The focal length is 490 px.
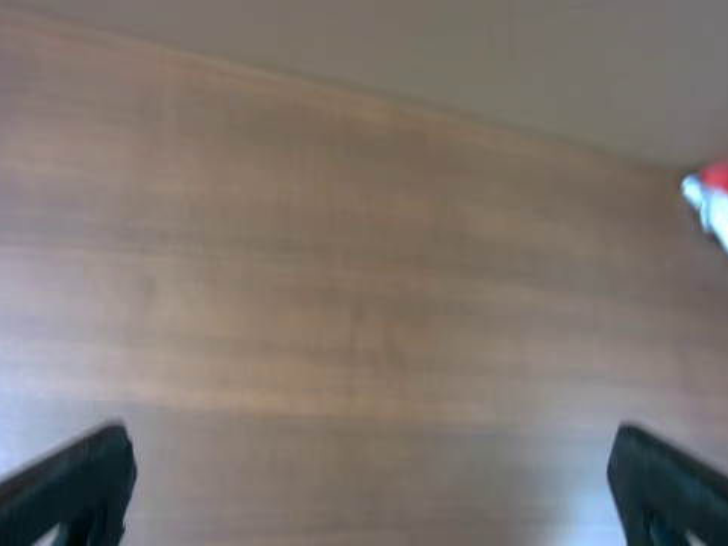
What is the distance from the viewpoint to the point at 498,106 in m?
0.604

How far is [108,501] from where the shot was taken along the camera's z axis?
87 millimetres

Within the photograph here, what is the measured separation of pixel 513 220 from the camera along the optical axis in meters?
0.550

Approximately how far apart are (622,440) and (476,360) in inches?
14.25

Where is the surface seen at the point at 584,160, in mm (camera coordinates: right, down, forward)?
(295, -151, 648)

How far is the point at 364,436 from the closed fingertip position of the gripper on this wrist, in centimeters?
30.0

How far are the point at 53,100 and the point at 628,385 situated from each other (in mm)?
609

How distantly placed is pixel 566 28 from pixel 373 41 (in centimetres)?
20.3

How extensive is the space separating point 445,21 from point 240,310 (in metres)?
0.357

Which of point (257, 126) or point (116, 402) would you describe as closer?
point (116, 402)

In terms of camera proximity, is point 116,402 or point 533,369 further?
point 533,369

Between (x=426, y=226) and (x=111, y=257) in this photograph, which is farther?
(x=426, y=226)

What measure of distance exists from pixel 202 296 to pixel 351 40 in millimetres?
316

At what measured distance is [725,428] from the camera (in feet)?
1.609

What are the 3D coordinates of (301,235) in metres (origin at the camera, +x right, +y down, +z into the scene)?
(-0.058, -0.034, 0.456)

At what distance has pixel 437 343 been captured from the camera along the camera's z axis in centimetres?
44.1

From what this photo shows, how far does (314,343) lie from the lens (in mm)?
407

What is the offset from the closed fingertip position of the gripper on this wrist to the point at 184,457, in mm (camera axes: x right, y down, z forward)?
(-124, 92, 243)

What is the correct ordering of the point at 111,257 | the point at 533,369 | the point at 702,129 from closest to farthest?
the point at 111,257 < the point at 533,369 < the point at 702,129

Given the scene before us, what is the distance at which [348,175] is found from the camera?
1.675 ft

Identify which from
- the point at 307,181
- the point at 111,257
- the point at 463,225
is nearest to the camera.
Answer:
the point at 111,257

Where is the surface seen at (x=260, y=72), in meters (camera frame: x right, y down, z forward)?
(-0.115, -0.223, 0.547)

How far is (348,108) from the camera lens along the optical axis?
561 mm

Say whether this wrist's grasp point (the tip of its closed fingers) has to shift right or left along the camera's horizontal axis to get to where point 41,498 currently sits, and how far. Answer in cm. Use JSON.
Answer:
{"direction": "left", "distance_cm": 4.7}

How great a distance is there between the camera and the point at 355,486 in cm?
36.1

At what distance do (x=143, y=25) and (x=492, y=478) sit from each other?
54.5 cm

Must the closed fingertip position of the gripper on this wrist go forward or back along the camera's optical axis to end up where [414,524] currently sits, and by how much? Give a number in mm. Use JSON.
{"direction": "forward", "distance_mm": 264}
